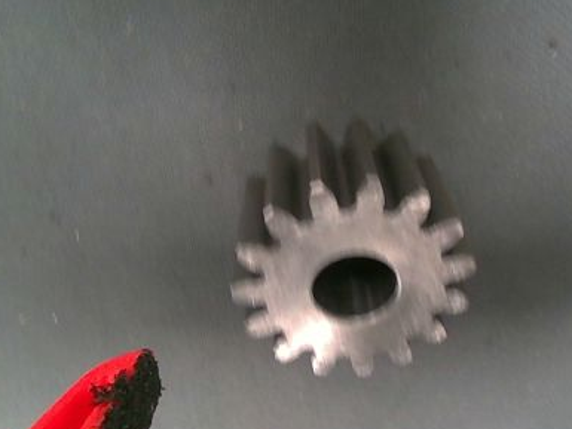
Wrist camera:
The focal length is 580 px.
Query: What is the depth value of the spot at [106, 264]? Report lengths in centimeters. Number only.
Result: 12.4
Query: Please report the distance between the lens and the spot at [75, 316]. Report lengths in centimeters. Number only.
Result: 13.2
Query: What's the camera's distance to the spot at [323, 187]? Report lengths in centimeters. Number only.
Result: 8.8
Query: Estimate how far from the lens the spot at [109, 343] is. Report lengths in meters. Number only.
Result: 0.136
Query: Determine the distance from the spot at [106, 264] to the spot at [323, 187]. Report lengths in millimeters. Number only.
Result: 58
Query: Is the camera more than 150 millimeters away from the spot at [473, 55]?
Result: no
